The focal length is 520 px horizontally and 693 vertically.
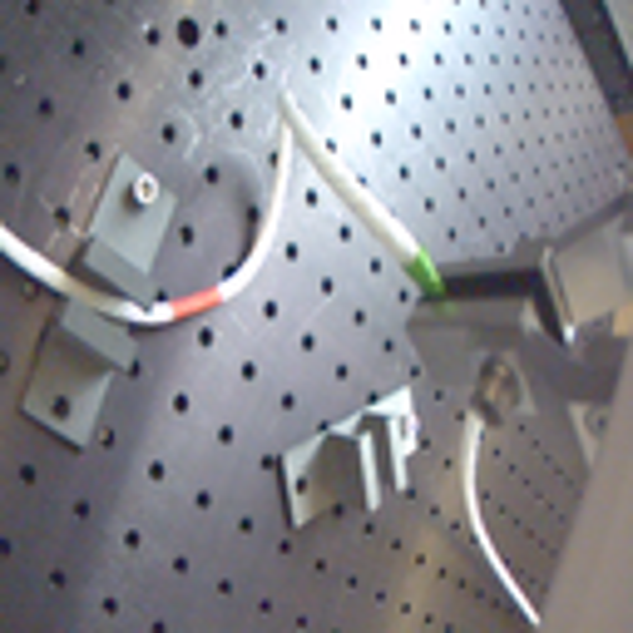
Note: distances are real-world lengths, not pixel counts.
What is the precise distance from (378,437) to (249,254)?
97 mm

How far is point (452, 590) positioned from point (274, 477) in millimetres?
163

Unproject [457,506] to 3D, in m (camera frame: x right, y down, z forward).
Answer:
(0.092, 0.095, 0.335)

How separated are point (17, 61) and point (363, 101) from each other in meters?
0.18

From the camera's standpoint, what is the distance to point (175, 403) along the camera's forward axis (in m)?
0.24

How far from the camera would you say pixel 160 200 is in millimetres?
211

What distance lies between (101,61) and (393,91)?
0.569 ft

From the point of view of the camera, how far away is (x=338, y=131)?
27.5 cm

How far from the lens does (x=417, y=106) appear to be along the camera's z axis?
1.027ft

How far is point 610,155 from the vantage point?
50.6 centimetres

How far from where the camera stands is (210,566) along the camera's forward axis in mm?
229

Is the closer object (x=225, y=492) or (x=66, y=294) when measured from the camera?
(x=66, y=294)

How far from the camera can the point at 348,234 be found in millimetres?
283

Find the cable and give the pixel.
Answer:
(348, 200)

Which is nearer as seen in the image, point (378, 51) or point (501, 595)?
point (378, 51)

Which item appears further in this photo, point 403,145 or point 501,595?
point 501,595

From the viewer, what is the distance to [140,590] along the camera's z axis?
0.21 meters

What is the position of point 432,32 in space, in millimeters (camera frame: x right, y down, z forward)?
(75, -146, 324)
